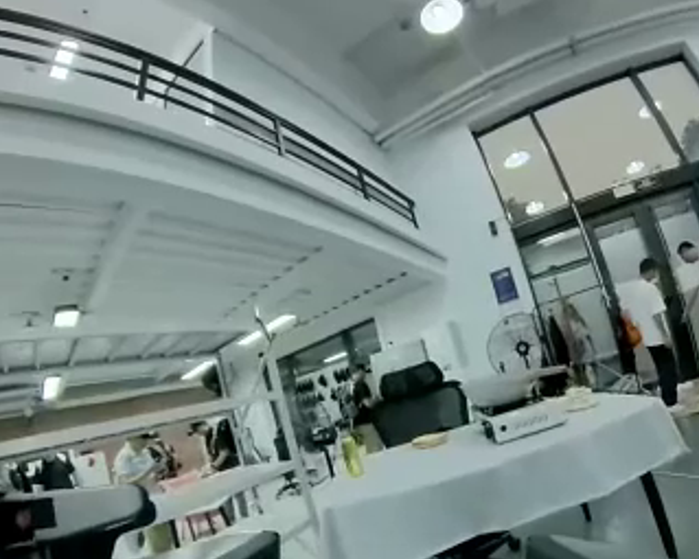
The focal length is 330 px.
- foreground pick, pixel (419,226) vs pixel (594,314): Pixel (594,314)
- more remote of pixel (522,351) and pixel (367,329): Pixel (367,329)
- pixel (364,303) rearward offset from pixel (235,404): 3.70 meters
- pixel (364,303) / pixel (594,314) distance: 3.44 meters
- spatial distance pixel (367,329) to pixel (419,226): 1.86 meters
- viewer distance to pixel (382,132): 5.25 meters
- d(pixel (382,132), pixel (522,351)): 3.90 meters
